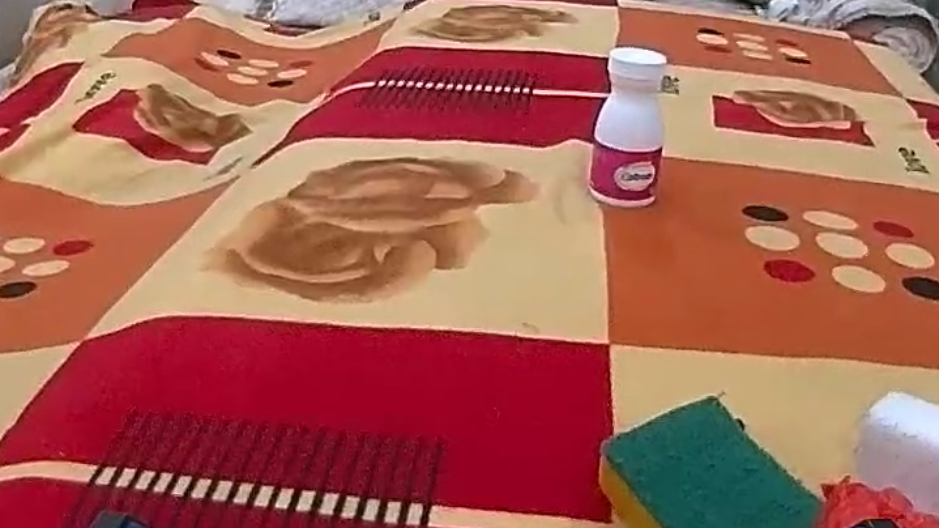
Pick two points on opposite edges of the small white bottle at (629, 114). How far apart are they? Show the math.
Real size ~ 11.0 cm
Edges: (621, 205), (636, 48)
Size in the image = sqrt((636 - 621)**2 + (205 - 48)**2) = 158 px
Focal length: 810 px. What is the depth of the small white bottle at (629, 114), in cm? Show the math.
Distance = focal length * real size / size in the image = 810 * 11.0 / 158 = 56.4 cm
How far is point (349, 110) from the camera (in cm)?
68.7
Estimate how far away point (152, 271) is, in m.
0.50
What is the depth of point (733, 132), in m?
0.69
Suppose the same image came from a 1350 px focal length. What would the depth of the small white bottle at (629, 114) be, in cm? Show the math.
Distance = focal length * real size / size in the image = 1350 * 11.0 / 158 = 94.0 cm
